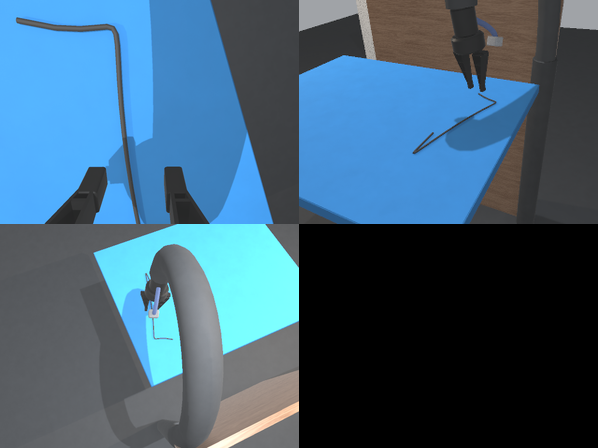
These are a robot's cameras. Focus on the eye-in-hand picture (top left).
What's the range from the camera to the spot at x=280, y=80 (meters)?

1.135 m

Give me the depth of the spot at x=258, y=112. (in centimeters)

117.4 cm

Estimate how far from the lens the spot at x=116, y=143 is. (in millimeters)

187 mm

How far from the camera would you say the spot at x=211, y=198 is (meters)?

0.219 m

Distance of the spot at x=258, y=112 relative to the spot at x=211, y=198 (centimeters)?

114.3 cm

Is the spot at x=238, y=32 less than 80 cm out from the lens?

No

